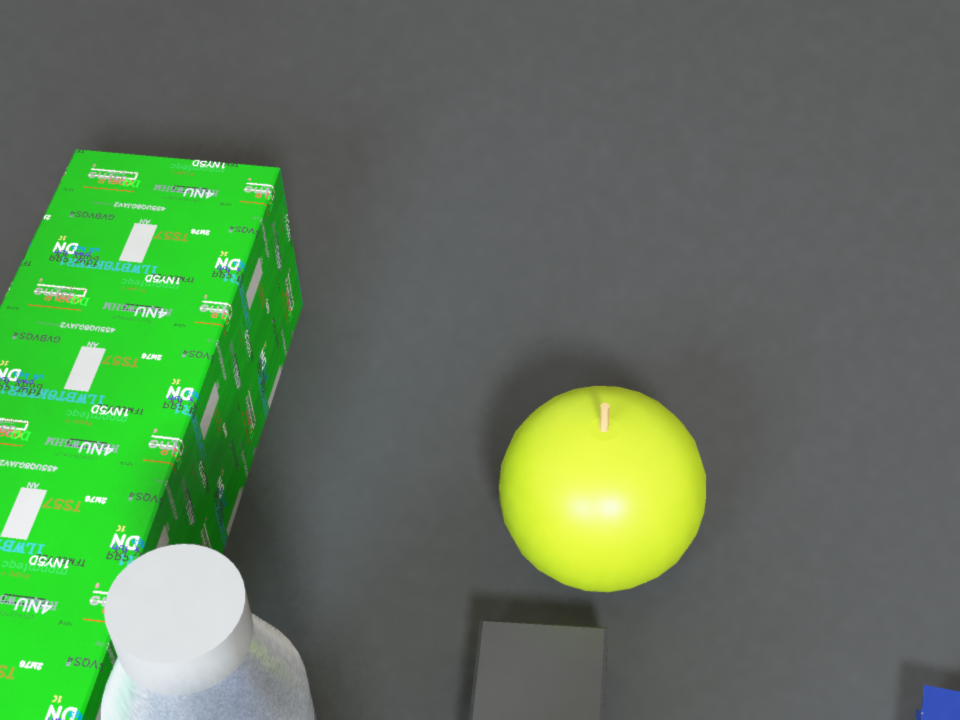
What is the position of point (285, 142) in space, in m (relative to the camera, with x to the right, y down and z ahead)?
(-0.075, -0.084, 0.656)

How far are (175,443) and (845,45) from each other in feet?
1.139

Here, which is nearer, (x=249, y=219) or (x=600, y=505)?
(x=600, y=505)

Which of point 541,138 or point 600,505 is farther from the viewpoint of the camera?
point 541,138

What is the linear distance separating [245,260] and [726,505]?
169mm

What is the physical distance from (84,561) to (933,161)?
0.357 meters

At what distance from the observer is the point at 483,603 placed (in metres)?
0.514

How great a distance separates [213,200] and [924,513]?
24.5cm

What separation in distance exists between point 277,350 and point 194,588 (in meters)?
0.214

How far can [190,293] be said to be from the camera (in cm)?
51.2

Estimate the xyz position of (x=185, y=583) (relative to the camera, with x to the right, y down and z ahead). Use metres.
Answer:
(-0.063, 0.048, 0.363)

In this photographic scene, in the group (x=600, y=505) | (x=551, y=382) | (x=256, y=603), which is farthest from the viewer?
(x=551, y=382)

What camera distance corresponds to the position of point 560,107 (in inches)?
26.14

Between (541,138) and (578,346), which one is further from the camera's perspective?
(541,138)

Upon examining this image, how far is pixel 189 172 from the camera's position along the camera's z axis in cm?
54.8

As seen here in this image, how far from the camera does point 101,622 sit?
436mm

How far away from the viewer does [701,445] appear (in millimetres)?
551

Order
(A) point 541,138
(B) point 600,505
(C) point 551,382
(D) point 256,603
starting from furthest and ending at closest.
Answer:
1. (A) point 541,138
2. (C) point 551,382
3. (D) point 256,603
4. (B) point 600,505

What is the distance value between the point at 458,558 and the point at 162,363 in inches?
4.33

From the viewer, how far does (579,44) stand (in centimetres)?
68.9

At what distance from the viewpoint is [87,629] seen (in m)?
0.435

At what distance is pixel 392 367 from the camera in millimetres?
578

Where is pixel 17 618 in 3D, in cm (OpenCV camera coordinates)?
(-12.0, 6.7, 43.8)
